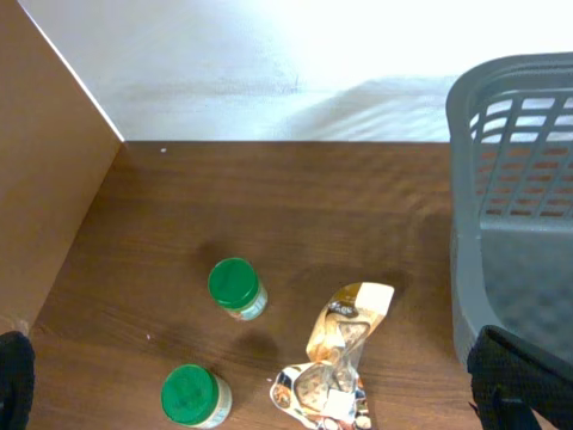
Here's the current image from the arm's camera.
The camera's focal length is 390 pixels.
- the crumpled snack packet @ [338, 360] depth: 47.8 cm.
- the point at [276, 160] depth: 72.8 cm.
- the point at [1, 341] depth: 8.2 cm.
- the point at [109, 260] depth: 67.4 cm.
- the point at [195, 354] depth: 56.2 cm.
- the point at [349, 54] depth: 56.5 cm.
